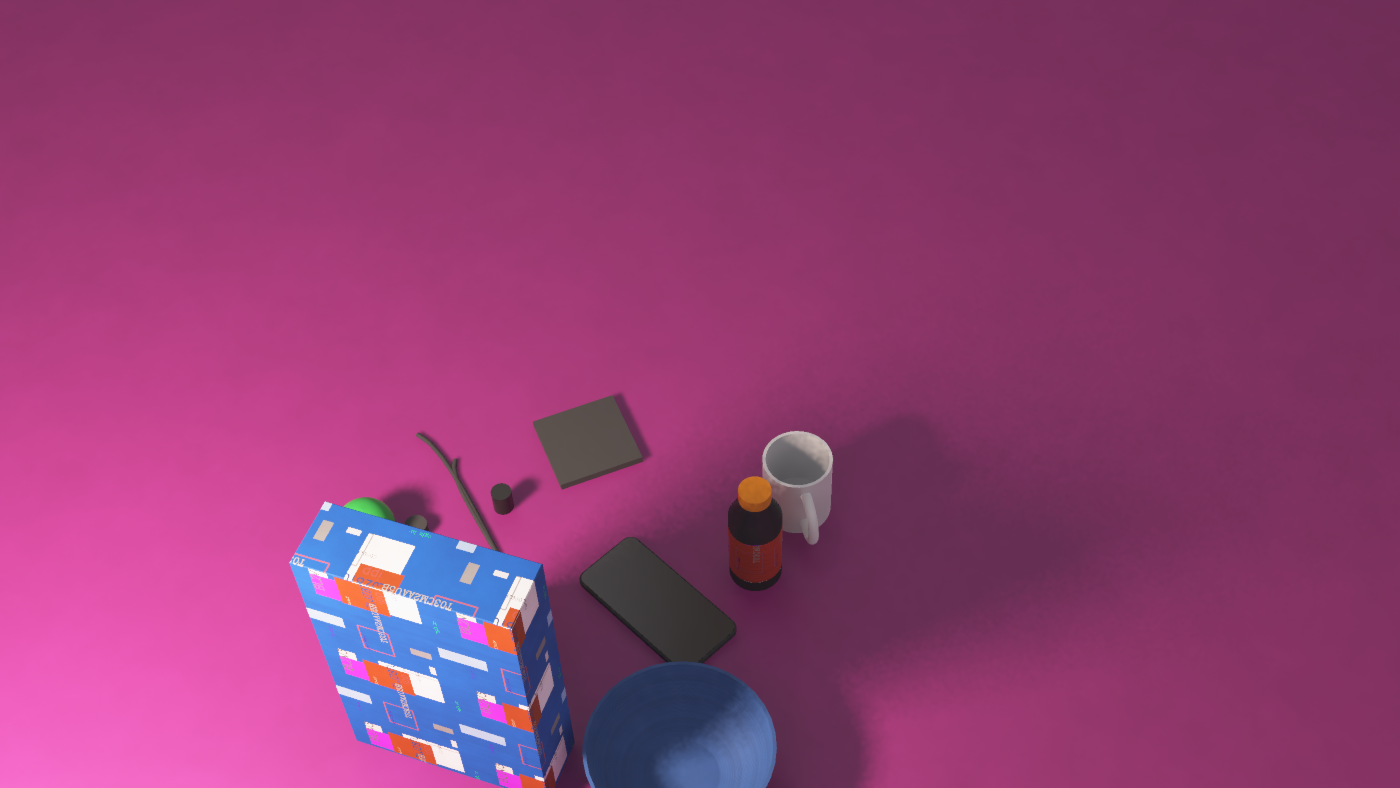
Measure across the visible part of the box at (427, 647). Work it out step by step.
Real span ≈ 21.8 cm
Endpoints: (309, 614), (564, 687)
Span in pixels = √((564 - 309)² + (687 - 614)²) = 265 px
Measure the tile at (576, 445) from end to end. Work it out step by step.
Real span ≈ 8.5 cm
Endpoints: (547, 455), (627, 428)
Span in pixels = √((627 - 547)² + (455 - 428)²) = 84 px
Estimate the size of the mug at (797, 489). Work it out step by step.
Real span ≈ 9.7 cm
Endpoints: (797, 431), (797, 532)
Span in pixels = 532 - 431 = 101 px
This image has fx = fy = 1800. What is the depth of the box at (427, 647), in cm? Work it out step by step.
Distance from the camera = focal length · real span / span in pixels = 1800 · 21.8 / 265 = 148.1 cm
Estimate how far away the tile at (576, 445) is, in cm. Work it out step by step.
Distance from the camera = focal length · real span / span in pixels = 1800 · 8.5 / 84 = 182.1 cm
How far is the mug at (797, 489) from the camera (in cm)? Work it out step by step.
Distance from the camera = focal length · real span / span in pixels = 1800 · 9.7 / 101 = 172.9 cm
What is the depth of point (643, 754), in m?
1.59
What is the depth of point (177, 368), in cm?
188.6
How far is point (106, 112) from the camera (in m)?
2.14
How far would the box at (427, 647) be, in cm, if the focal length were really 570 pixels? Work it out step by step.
Distance from the camera = focal length · real span / span in pixels = 570 · 21.8 / 265 = 46.9 cm
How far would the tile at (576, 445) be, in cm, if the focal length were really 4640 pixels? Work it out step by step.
Distance from the camera = focal length · real span / span in pixels = 4640 · 8.5 / 84 = 469.5 cm
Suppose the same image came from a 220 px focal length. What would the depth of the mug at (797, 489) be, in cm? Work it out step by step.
Distance from the camera = focal length · real span / span in pixels = 220 · 9.7 / 101 = 21.1 cm
